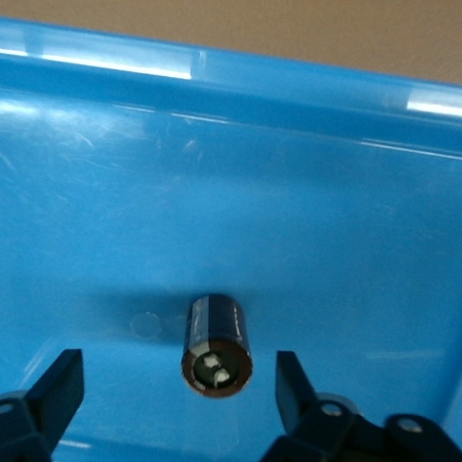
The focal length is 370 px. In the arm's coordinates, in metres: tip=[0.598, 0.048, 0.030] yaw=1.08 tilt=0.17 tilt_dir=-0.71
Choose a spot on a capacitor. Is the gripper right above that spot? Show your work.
Capacitor: pixel (217, 363)
Spot straight below the gripper: (185, 335)
Gap right in the image ~ 0.017 m
Gap up in the image ~ 0.010 m, after correcting for the viewing angle (in raw pixels, the point is below the landing spot)
Image right, in the arm's axes = (cos(yaw), sin(yaw)) = (cos(1.08), sin(1.08)) = (0.471, 0.882)
Image up, in the arm's axes = (-sin(yaw), cos(yaw)) = (-0.882, 0.471)
Move = gap right * image right + gap up * image up = 0.017 * (0.471, 0.882) + 0.010 * (-0.882, 0.471) = (-0.001, 0.020) m
New position = tip + move = (0.598, 0.048) + (-0.001, 0.020) = (0.597, 0.068) m
Distance to move = sqrt((-0.001)**2 + 0.020**2) = 0.02002 m
Lined up (within 0.02 m)? 0.02002 >= 0.02, so no
